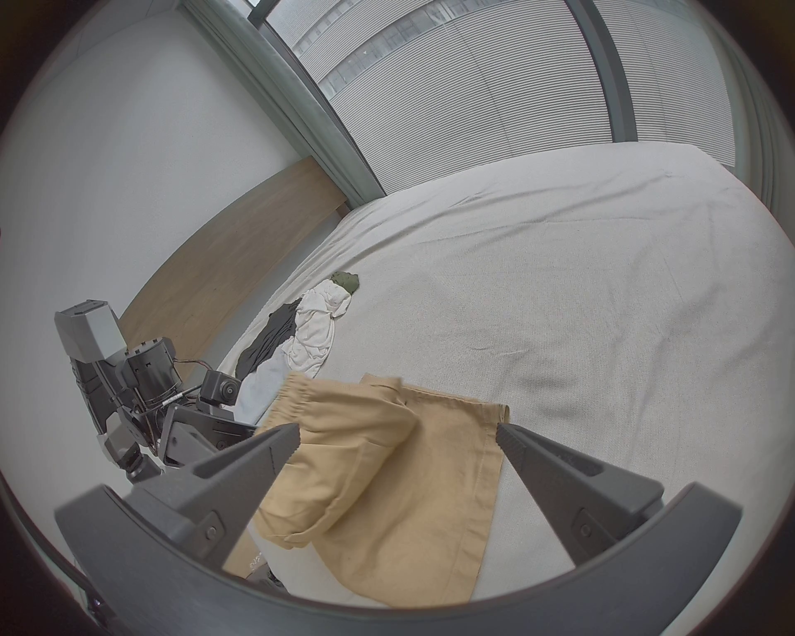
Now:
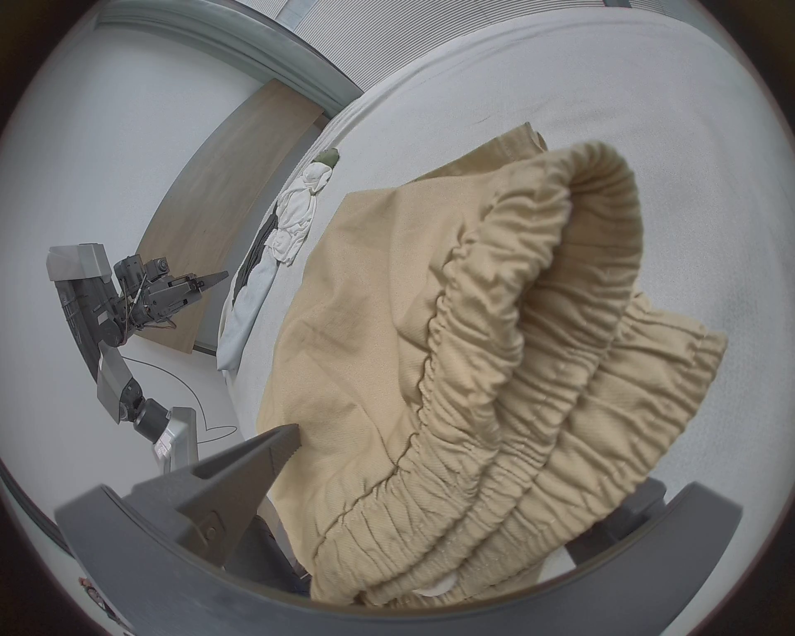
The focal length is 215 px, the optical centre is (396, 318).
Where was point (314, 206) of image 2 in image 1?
[332, 334]
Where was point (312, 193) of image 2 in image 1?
[332, 317]
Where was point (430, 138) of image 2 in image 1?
[439, 340]
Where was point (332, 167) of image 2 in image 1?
[351, 293]
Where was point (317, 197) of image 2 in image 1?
[336, 324]
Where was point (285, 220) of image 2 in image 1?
[304, 336]
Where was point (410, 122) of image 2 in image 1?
[426, 300]
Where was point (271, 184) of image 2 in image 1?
[286, 261]
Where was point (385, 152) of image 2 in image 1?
[403, 325]
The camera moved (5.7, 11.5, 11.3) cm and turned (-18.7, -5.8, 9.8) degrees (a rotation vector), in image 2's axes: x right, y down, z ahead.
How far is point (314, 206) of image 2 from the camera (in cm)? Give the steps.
Same point in image 1: (332, 334)
Lens distortion: too large to triangulate
Estimated depth ≈ 37.6 cm
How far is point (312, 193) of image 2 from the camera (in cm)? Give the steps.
Same point in image 1: (332, 317)
Lens distortion: too large to triangulate
Estimated depth ≈ 39.9 cm
